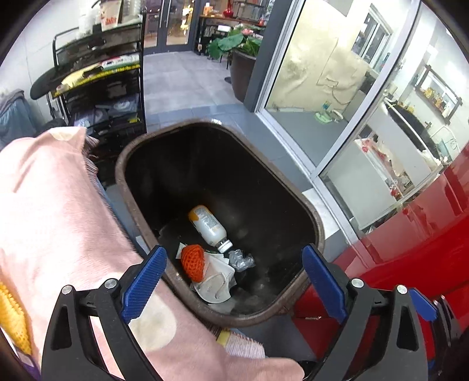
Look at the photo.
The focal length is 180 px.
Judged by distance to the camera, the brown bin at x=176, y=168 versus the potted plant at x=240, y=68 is closer.
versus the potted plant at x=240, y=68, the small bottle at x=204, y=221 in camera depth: closer
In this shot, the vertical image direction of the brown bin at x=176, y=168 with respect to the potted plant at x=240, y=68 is down.
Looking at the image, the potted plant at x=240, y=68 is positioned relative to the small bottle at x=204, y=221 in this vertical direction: up.
